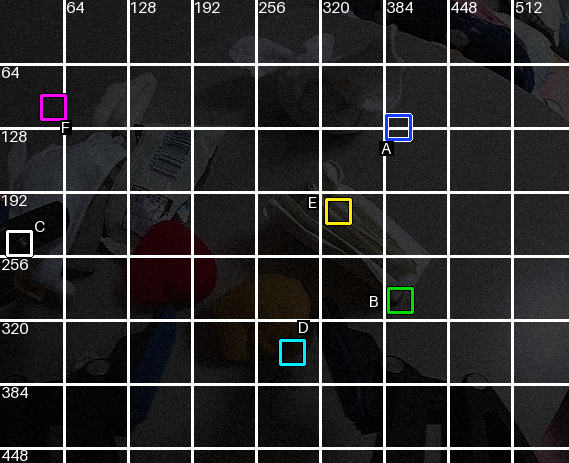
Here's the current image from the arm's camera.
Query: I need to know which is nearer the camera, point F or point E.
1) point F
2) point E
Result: 2) point E
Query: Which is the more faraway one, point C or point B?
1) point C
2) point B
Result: 2) point B
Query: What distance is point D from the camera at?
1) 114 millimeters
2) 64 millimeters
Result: 1) 114 millimeters
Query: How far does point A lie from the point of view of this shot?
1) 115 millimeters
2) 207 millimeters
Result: 2) 207 millimeters
